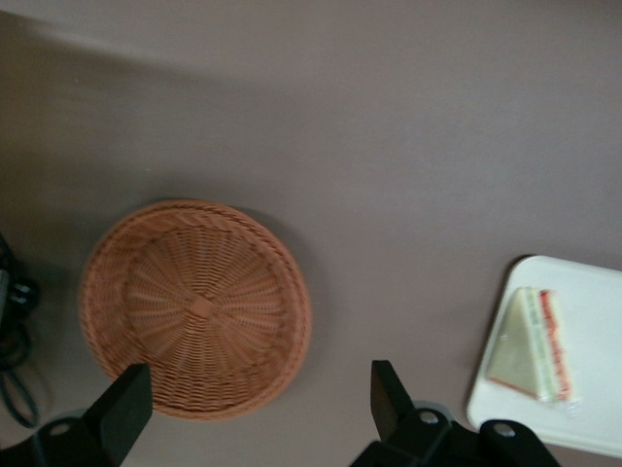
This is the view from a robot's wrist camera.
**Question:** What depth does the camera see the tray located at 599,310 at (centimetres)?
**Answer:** around 51.6 cm

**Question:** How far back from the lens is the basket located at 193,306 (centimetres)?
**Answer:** around 51.5 cm

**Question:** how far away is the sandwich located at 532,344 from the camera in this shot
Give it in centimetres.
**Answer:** around 47.4 cm

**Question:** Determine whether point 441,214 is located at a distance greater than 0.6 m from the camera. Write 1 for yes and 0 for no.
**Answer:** 0

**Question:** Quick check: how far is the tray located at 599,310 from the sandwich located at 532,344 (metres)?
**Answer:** around 0.130 m

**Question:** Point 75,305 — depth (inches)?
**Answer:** around 20.9 in

